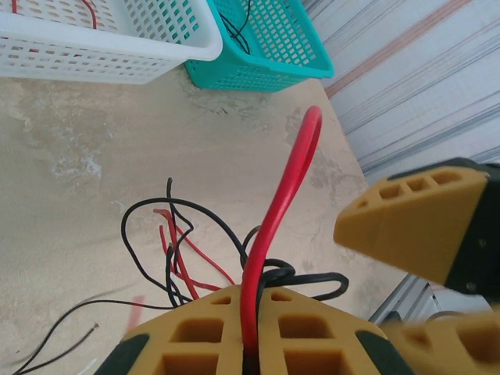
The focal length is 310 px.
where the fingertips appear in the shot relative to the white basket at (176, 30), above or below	below
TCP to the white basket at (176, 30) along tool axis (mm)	308
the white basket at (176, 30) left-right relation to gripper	left
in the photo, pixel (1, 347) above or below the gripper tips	below
